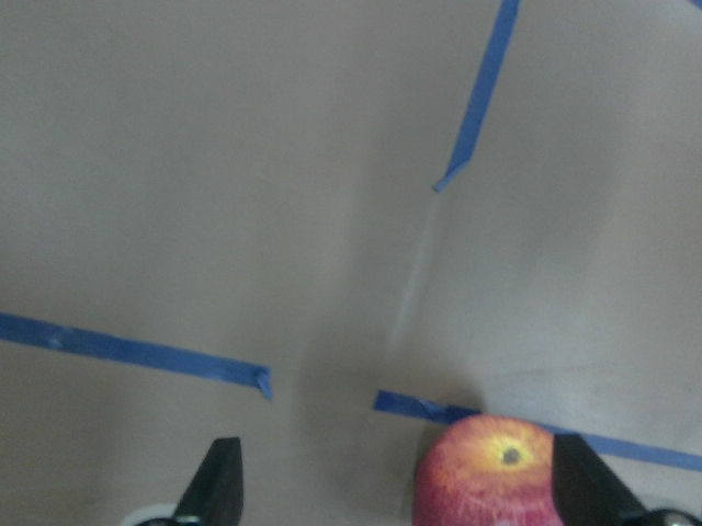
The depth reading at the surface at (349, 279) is 230 mm.
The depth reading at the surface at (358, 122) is 220 mm.
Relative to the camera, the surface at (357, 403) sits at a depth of 241 mm.
